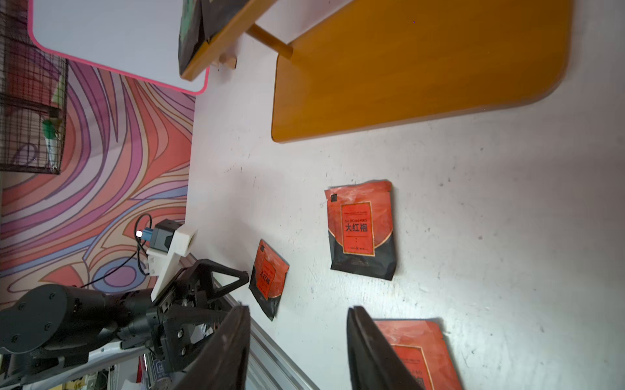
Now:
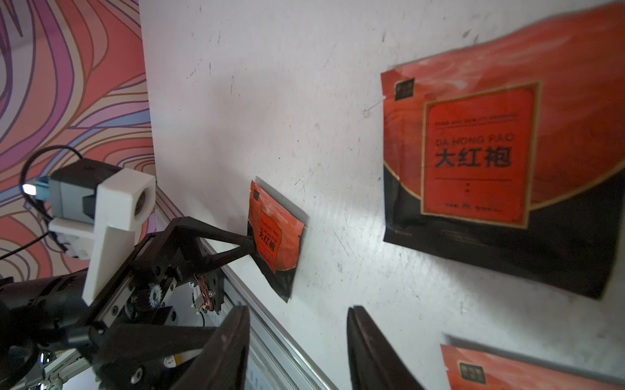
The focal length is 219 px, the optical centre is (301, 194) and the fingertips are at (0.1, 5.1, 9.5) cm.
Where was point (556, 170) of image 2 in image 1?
[378, 233]
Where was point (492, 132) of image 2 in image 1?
[361, 218]
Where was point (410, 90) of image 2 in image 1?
[336, 198]
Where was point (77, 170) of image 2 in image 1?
[165, 223]
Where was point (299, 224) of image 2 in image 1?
[286, 265]
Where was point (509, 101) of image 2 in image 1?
[364, 207]
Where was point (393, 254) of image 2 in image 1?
[336, 277]
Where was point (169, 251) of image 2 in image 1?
[194, 278]
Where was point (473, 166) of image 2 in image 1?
[357, 231]
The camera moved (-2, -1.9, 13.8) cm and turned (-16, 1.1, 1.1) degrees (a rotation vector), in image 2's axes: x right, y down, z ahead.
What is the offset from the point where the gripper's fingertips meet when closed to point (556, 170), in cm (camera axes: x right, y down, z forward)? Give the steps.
Same point in image 1: (378, 233)
Lens distortion: small
Without the rotation = (378, 233) rotated by (16, -1.1, -1.1) degrees = (373, 170)
Parallax in x = 373 - 556 = -183 px
Pixels from centre = 373 - 301 = 72 px
Depth = (focal length * move right - pixels from centre * move ahead) / parallax = (219 * (-2) - 72 * 13.8) / (-183) = (-438 - 993.6) / (-183) = -1431.6 / (-183) = 7.8 cm
Right of the camera = (x - centre x) * depth / focal length = (556 - 301) * 7.8 / 219 = 9.1 cm
Down from the camera = (y - centre y) * depth / focal length = (170 - 194) * 7.8 / 219 = -0.9 cm
From the fingertips = (right, down, depth) - fingertips = (9.1, -0.9, 7.8) - (0.1, 5.1, 9.5) = (9.0, -6.0, -1.7) cm
Would the fingertips close on that exact spot? no
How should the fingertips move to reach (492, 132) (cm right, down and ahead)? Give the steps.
Same point in image 1: (361, 218)
Lens distortion: small
Without the rotation = (361, 218) rotated by (16, -1.1, -1.1) degrees = (357, 155)
Parallax in x = 357 - 492 = -135 px
Pixels from centre = 357 - 301 = 56 px
Depth = (focal length * move right - pixels from centre * move ahead) / parallax = (219 * (-2) - 56 * 13.8) / (-135) = (-438 - 772.8) / (-135) = -1210.8 / (-135) = 9.0 cm
Right of the camera = (x - centre x) * depth / focal length = (492 - 301) * 9.0 / 219 = 7.8 cm
Down from the camera = (y - centre y) * depth / focal length = (132 - 194) * 9.0 / 219 = -2.5 cm
From the fingertips = (right, down, depth) - fingertips = (7.8, -2.5, 9.0) - (0.1, 5.1, 9.5) = (7.7, -7.6, -0.5) cm
Would the fingertips close on that exact spot? no
